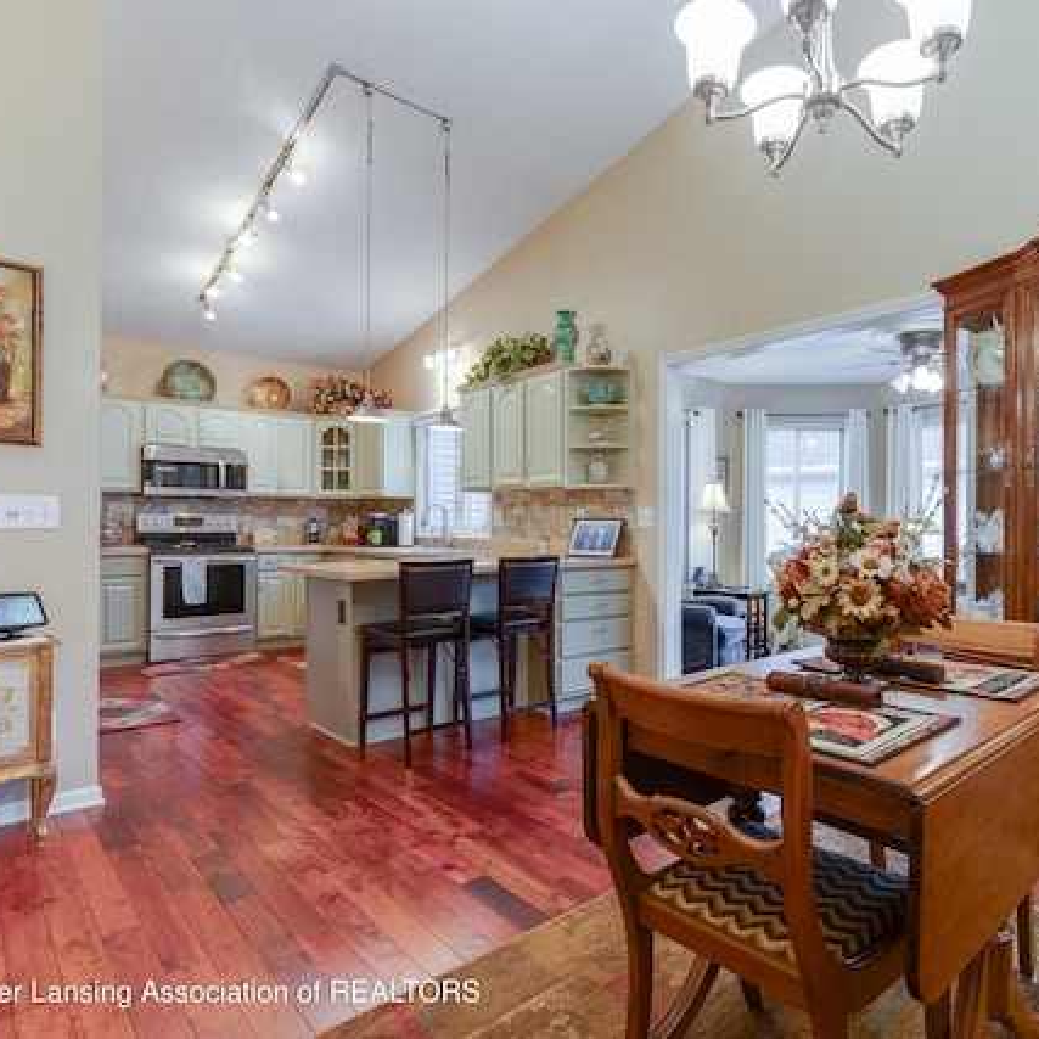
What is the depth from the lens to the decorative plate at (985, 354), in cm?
274.0
